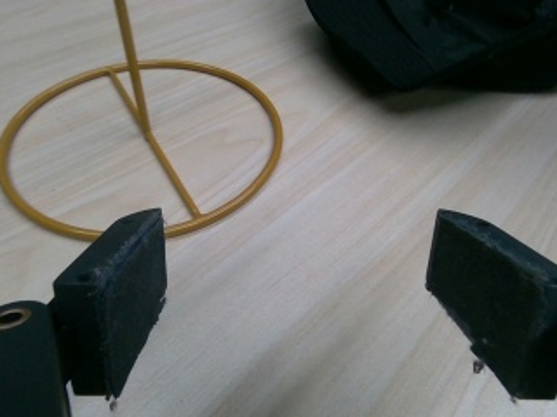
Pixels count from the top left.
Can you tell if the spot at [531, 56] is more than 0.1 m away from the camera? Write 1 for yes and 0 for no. 1
